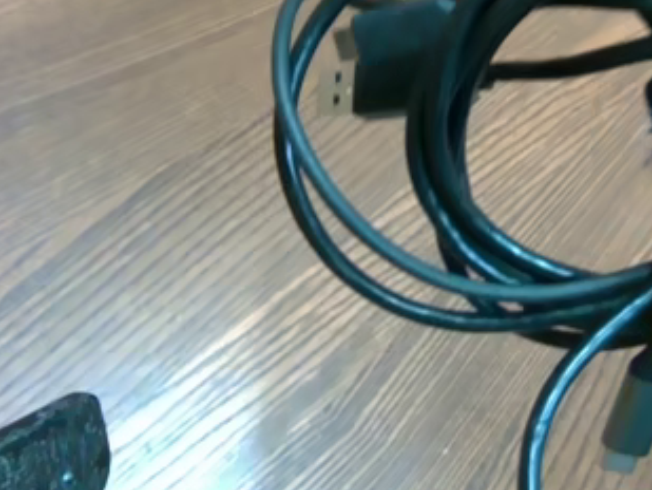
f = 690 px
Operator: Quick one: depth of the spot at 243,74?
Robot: about 21.6 in
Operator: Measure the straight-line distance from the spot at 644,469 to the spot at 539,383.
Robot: about 3.3 in
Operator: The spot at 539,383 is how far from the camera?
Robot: about 17.1 in
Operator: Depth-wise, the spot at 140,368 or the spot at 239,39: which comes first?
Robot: the spot at 140,368
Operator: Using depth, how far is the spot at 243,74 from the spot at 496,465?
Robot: about 13.5 in
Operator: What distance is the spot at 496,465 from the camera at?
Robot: about 15.9 in
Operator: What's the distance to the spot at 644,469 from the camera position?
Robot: about 16.2 in
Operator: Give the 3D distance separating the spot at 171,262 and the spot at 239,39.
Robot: about 8.6 in
